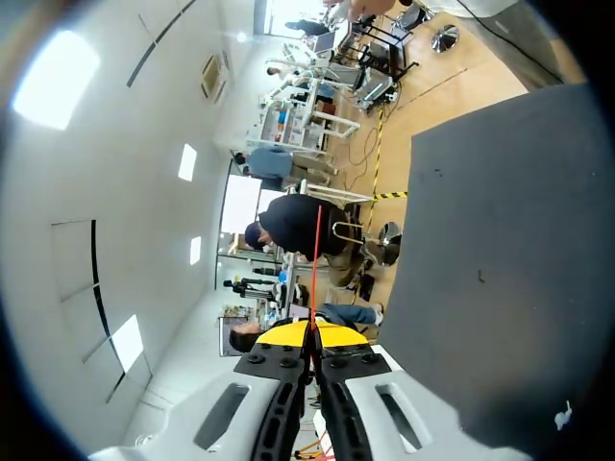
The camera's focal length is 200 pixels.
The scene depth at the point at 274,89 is 1.9 m.
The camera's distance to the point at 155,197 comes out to 2.2 m.
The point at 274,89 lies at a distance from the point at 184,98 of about 1.5 m.
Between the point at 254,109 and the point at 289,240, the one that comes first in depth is the point at 289,240.
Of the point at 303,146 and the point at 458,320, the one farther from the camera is the point at 303,146.
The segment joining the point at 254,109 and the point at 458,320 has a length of 4.8 m.
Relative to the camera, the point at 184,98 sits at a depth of 2.0 m.
